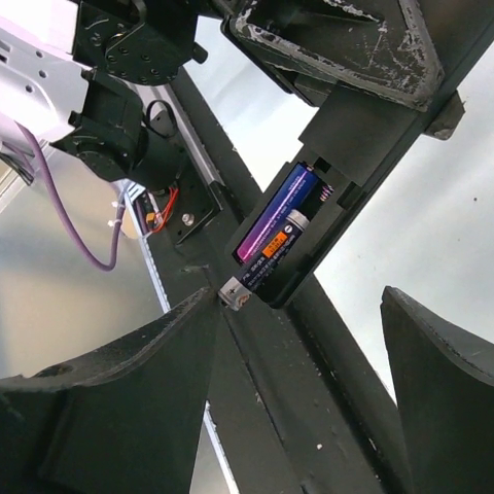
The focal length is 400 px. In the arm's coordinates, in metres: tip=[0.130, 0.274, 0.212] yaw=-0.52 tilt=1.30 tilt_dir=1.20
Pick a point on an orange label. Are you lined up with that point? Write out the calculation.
Orange label: pixel (276, 242)
Going straight down, the gripper lands at: (299, 295)
Offset right in the picture ~ -0.003 m
Offset up in the picture ~ 0.018 m
Picture right, in the arm's axes = (cos(yaw), sin(yaw)) = (cos(-0.52), sin(-0.52)) = (0.868, -0.497)
Picture up, in the arm's axes = (-sin(yaw), cos(yaw)) = (0.497, 0.868)
Move = offset right * picture right + offset up * picture up = -0.003 * (0.868, -0.497) + 0.018 * (0.497, 0.868) = (0.006, 0.017) m
Target = tip + move = (0.130, 0.274) + (0.006, 0.017) = (0.136, 0.291) m
Length of the move = sqrt(0.006**2 + 0.017**2) = 0.018 m
Lined up (within 0.02 m)? 0.018 < 0.02, so yes
